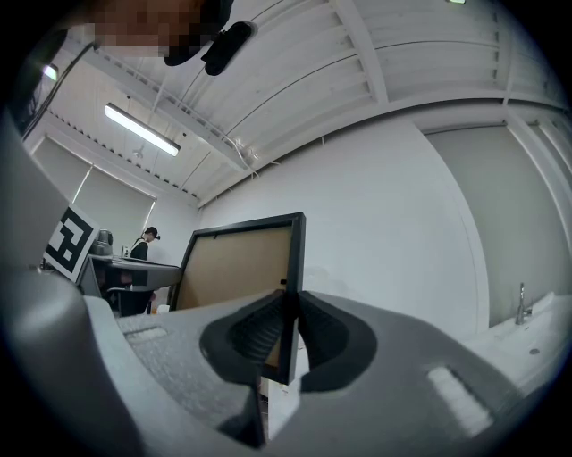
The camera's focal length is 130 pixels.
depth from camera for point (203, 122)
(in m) Approximately 1.330 meters.
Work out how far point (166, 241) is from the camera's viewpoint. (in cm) Approximately 223.2 centimeters.
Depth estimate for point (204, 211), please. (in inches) Approximately 115.4 inches.
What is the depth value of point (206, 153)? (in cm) Approximately 178.2 centimeters.
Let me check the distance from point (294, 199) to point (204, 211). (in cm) Approximately 261.2 centimeters.
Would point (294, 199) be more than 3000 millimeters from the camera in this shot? No.
